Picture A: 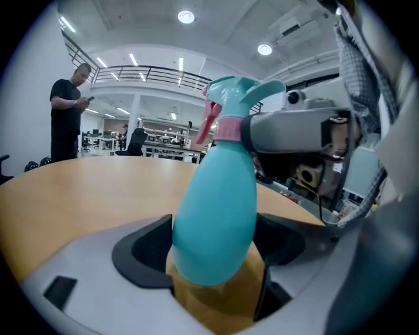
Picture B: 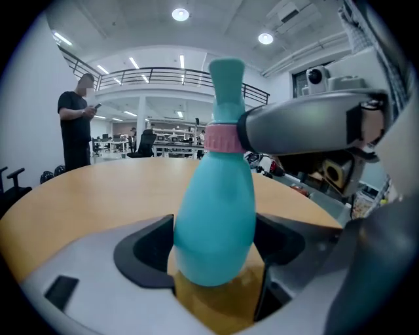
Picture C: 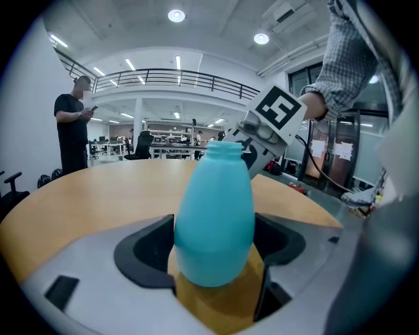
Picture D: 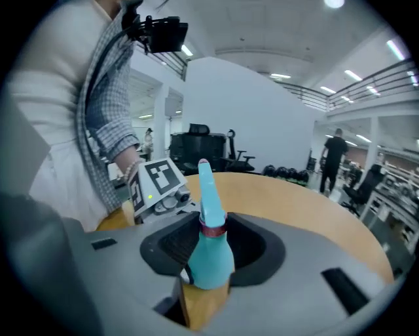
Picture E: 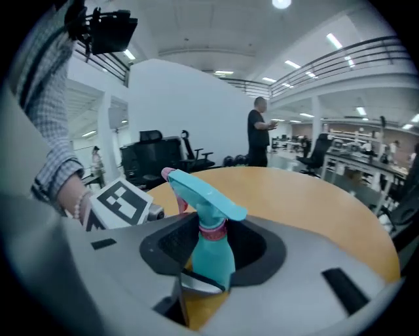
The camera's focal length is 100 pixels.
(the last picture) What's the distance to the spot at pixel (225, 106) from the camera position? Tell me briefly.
I'd say 264.5 cm.
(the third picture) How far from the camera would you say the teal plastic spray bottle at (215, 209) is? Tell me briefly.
Maybe 6.5 cm.
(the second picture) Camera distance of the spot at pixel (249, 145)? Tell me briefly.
Around 5.5 cm.
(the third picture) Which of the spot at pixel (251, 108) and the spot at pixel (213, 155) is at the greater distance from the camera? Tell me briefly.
It's the spot at pixel (251, 108).
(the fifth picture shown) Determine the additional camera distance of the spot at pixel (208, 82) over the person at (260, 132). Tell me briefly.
The spot at pixel (208, 82) is 101.9 cm farther back.
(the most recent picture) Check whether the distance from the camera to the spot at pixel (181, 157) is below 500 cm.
yes
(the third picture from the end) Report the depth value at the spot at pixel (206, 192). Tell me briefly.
The depth is 6.8 cm.
